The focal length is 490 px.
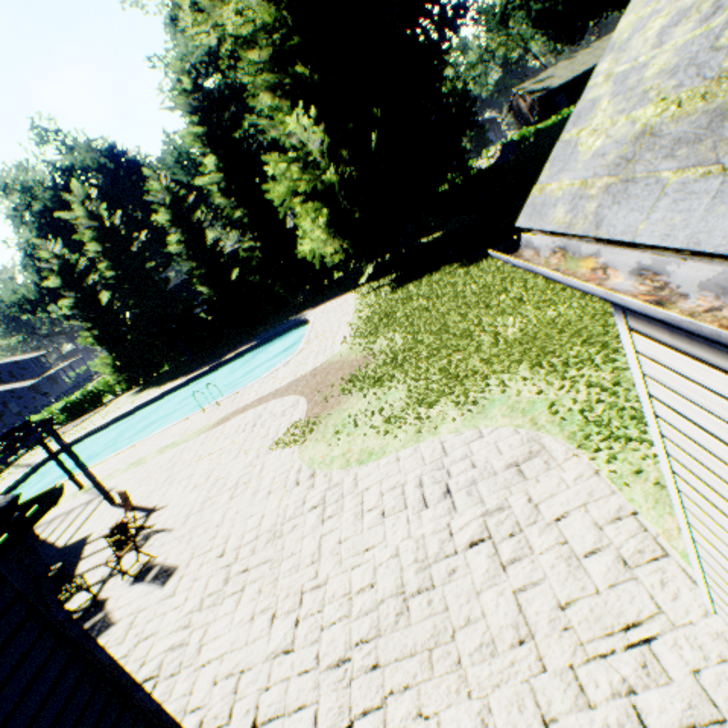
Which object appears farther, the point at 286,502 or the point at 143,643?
the point at 286,502

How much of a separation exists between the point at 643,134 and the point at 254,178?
35768 mm

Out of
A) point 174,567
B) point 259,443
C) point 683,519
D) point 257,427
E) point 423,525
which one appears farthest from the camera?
point 257,427

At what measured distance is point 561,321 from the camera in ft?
34.7

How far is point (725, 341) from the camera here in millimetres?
1410

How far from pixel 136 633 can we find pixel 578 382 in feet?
27.7

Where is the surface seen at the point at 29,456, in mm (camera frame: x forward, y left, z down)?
(35052, 24506, 6920)

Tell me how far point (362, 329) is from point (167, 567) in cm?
1193

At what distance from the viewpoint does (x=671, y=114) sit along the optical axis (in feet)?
7.30

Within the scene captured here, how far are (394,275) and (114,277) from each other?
20.7 m

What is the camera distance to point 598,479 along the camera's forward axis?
5.86 meters

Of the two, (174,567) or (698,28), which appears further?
(174,567)

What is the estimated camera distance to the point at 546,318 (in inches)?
442

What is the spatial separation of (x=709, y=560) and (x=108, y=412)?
38.2m

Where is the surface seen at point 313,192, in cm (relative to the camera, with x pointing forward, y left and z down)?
(2625, 261, -874)

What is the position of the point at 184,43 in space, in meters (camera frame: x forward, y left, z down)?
(39.59, 13.64, -24.06)

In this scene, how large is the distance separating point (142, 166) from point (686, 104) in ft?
196

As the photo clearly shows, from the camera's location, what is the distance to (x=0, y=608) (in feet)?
11.2

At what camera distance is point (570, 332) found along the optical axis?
989 cm

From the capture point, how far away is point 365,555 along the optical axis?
665 cm

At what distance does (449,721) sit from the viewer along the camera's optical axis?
4.02 m

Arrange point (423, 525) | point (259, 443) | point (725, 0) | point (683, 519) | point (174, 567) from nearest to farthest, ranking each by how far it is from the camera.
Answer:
point (725, 0), point (683, 519), point (423, 525), point (174, 567), point (259, 443)

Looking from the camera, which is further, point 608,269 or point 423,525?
point 423,525
